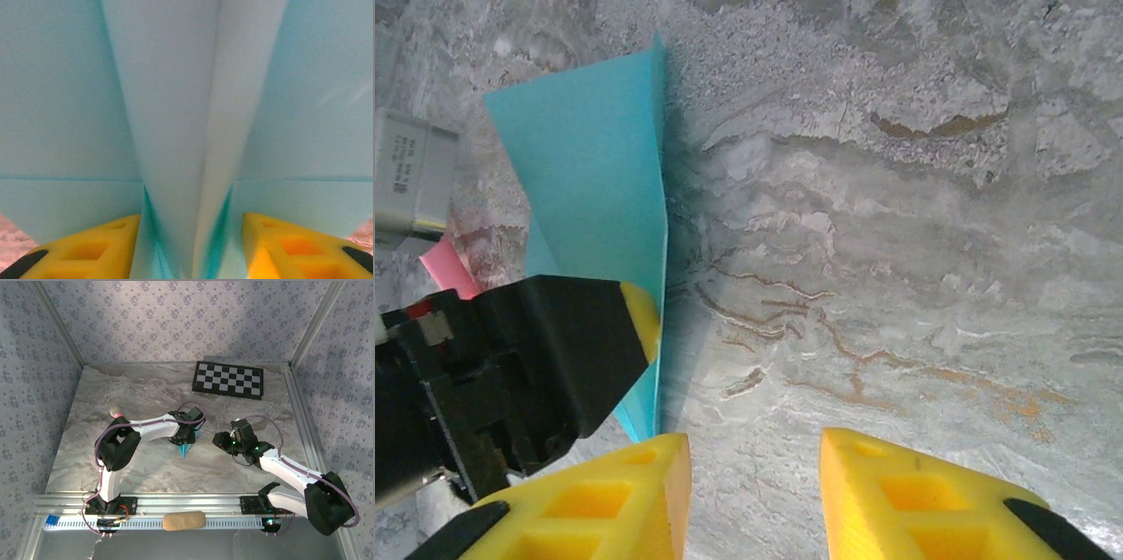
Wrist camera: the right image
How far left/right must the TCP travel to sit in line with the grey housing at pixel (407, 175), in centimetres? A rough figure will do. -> Left by 12 centimetres.
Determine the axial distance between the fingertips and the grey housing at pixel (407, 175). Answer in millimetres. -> 84 millimetres.
